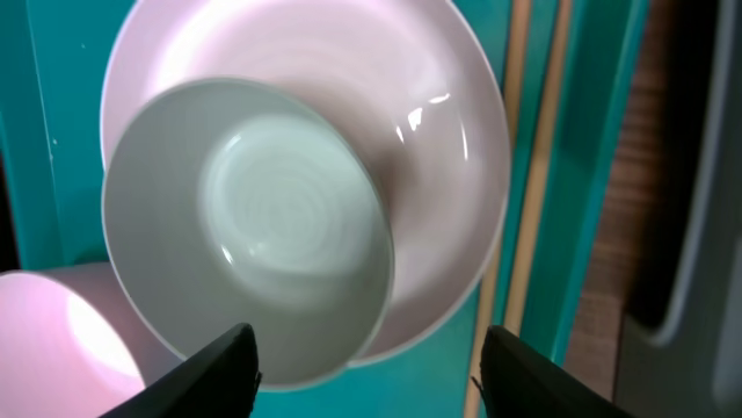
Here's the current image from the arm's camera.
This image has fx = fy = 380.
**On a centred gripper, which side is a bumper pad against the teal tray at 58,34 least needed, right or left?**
right

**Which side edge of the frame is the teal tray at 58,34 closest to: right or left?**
left

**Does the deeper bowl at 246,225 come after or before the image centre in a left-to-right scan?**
before

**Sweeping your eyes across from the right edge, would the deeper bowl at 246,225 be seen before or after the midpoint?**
after

